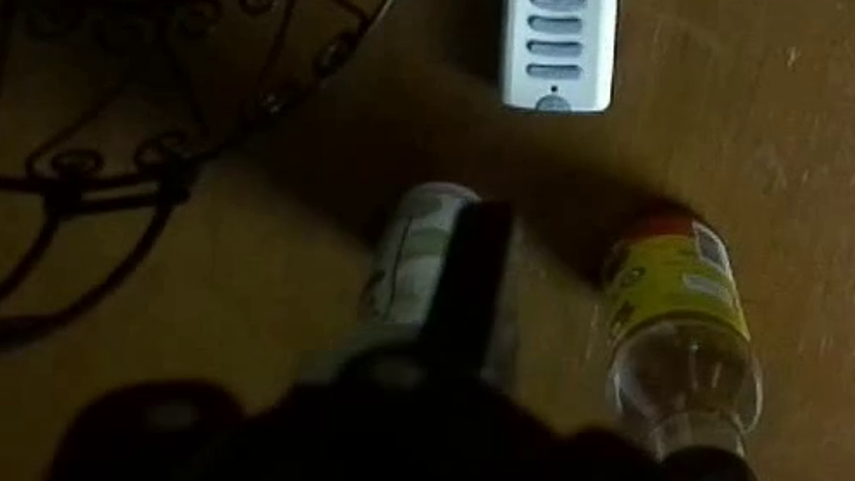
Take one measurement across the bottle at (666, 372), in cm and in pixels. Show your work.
Real span ≈ 5.7 cm
Endpoints: (613, 377), (757, 365)
Apparent span = √((757 − 613)² + (377 − 365)²) = 144 px
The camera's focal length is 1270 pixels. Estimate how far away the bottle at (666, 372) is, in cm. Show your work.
Distance from the camera = focal length × real span ÷ apparent span = 1270 × 5.7 ÷ 144 = 50.3 cm
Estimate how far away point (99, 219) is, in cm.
59.4
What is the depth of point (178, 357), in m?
0.62
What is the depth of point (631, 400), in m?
0.49
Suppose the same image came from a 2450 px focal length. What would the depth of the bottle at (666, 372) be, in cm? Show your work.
Distance from the camera = focal length × real span ÷ apparent span = 2450 × 5.7 ÷ 144 = 97.0 cm
